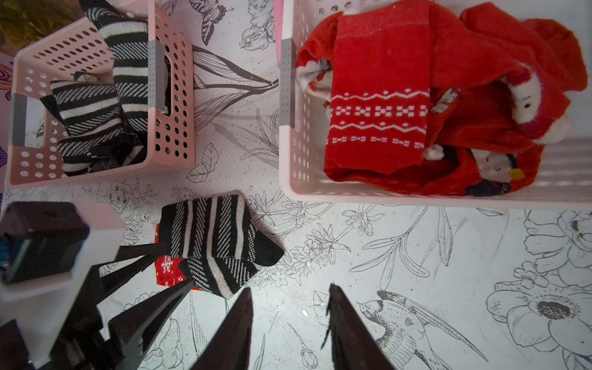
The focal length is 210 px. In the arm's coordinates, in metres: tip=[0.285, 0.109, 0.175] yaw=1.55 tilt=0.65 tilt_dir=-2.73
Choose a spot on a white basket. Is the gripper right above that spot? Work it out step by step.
White basket: at (301, 105)
Where the gripper would land: (332, 242)
Error right in the image ≈ -0.025 m
Error up in the image ≈ 0.140 m
Image right, in the arm's axes = (cos(yaw), sin(yaw)) = (cos(1.55), sin(1.55)) = (0.021, 1.000)
Image up, in the arm's axes = (-sin(yaw), cos(yaw)) = (-1.000, 0.021)
Move = error right × image right + error up × image up = -0.025 × (0.021, 1.000) + 0.140 × (-1.000, 0.021) = (-0.141, -0.022) m
Target = tip + move = (0.285, 0.109) + (-0.141, -0.022) = (0.144, 0.087) m
Distance to move = √((-0.141)² + (-0.022)²) = 0.143 m
Lined up (within 0.02 m)? 0.143 ≥ 0.02, so no
